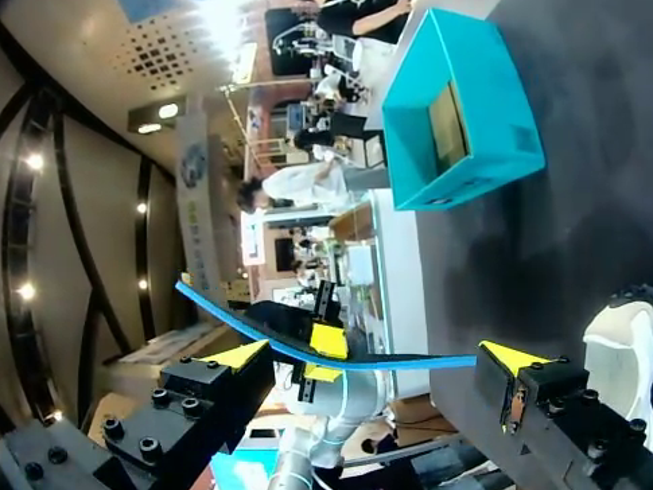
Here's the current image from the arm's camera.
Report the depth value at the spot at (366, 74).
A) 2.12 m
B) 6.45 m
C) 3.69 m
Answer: C
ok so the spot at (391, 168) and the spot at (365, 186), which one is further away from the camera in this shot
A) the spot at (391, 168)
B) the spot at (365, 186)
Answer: B
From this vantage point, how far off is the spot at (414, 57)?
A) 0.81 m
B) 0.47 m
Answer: B
